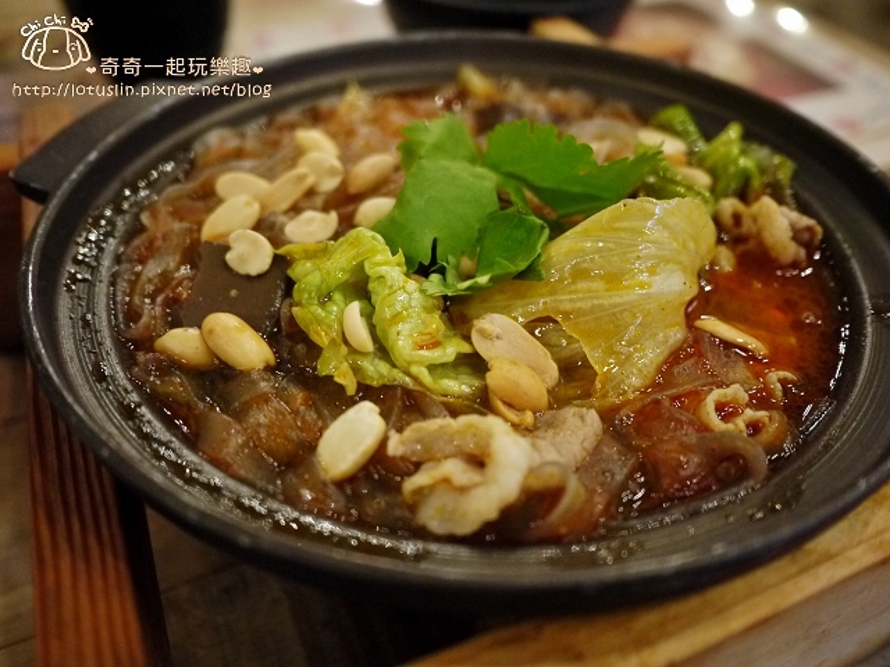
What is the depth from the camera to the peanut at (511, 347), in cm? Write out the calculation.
Opposite edges: (471, 330), (558, 367)
Actual span across the line of sight ~ 1.7 cm
Apparent span = sqrt((558 - 471)**2 + (367 - 330)**2) = 95 px
Focal length ~ 720 px
Distance = focal length * actual span / apparent span = 720 * 1.7 / 95 = 12.9 cm
